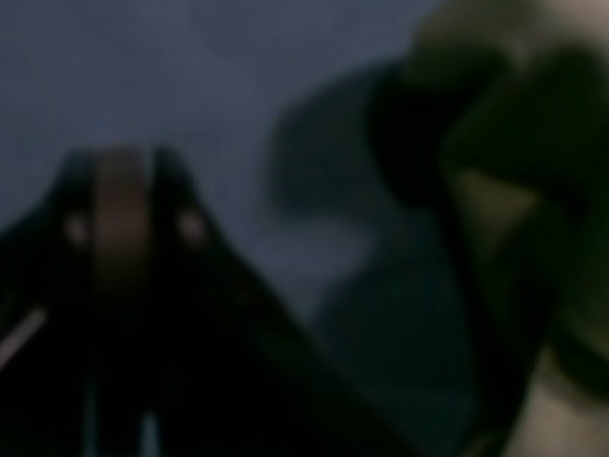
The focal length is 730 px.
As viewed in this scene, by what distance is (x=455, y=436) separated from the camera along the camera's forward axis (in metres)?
0.17

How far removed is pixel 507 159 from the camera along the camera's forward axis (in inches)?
6.41

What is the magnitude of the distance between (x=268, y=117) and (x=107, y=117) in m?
0.03

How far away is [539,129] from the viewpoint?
0.16 metres

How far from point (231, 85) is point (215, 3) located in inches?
0.67

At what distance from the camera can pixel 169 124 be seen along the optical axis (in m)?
0.14

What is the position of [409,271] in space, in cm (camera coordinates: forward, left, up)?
(16.8, -2.1, -1.0)

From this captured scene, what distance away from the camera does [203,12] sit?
14.8 cm

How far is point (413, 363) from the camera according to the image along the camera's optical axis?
167 mm

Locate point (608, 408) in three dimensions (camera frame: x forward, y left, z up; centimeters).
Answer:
(15.8, -5.7, -3.5)

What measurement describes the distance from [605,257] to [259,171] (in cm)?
6.7

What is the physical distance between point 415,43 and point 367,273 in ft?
0.16

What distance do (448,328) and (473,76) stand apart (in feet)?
0.18

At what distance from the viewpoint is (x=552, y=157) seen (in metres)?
0.16

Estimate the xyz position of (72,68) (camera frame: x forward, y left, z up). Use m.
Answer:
(0.134, 0.044, 0.031)

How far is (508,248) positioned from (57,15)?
10.3 centimetres

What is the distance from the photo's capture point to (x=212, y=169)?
0.480 ft

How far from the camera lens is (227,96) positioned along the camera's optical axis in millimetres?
149
